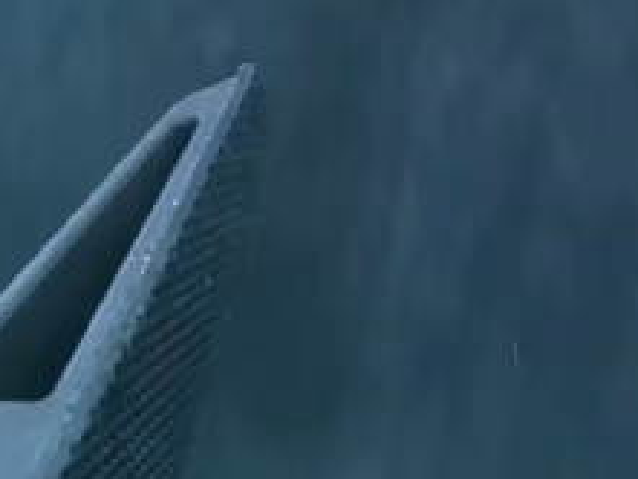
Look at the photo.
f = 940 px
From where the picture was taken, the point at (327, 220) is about 32.2 cm away.
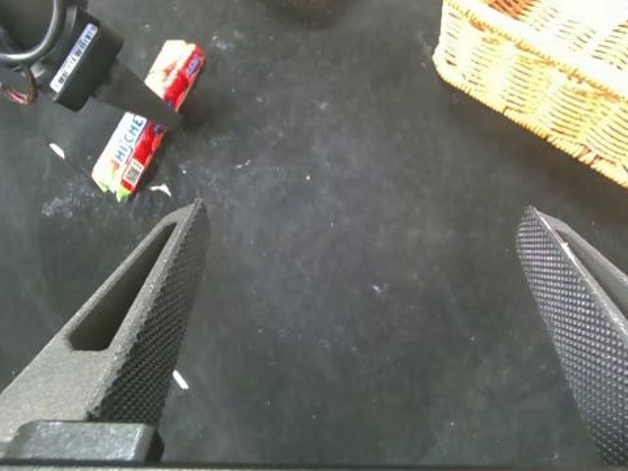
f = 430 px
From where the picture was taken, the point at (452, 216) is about 26.1 cm away.
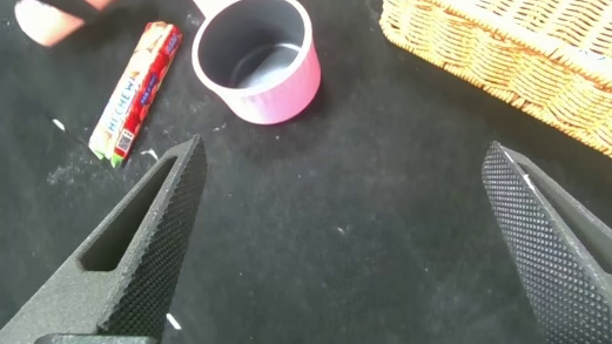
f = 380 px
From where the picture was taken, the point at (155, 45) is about 33.9 cm away.
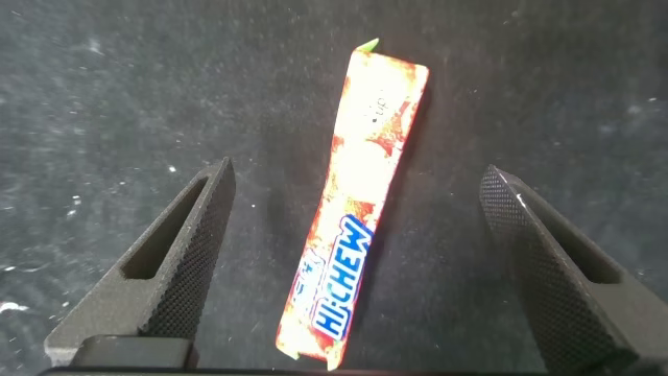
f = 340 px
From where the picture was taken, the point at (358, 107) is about 12.6 cm away.
